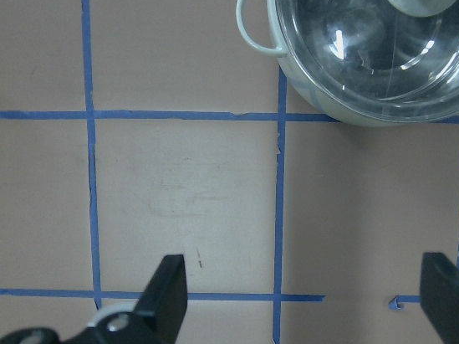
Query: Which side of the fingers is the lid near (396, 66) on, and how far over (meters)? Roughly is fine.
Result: 0.11m right
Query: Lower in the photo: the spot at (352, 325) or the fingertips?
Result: the spot at (352, 325)
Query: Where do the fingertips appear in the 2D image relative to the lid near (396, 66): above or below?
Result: below
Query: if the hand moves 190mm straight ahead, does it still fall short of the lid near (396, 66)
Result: yes
